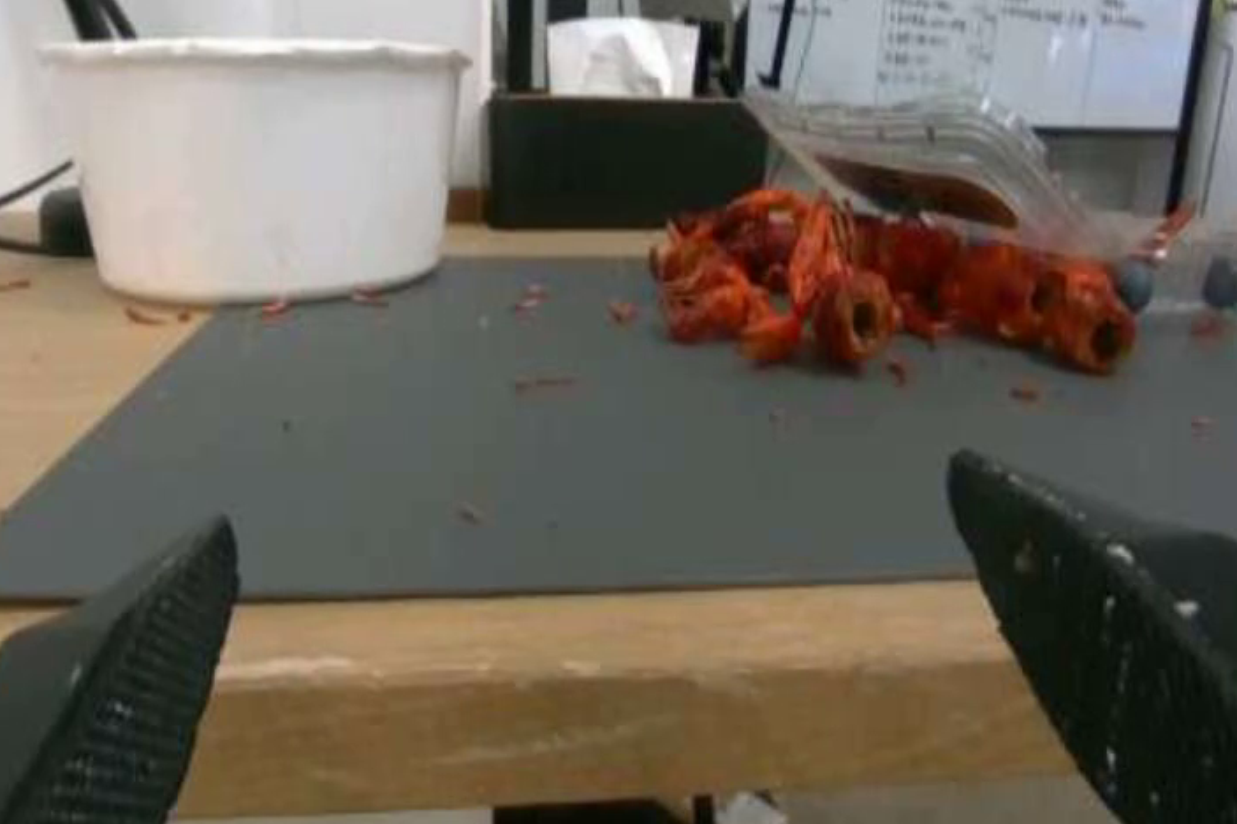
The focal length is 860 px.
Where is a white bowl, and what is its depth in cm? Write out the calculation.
Location: (266, 168)
Endpoints: (80, 170), (447, 170)
Size in pixels = 447 − 80 = 367 px
Physical size ≈ 18.0 cm
Depth = focal length × physical size ÷ size in pixels = 860 × 18.0 ÷ 367 = 42.2 cm
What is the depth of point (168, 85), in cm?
37.0
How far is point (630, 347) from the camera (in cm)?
35.5
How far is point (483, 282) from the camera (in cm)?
47.9
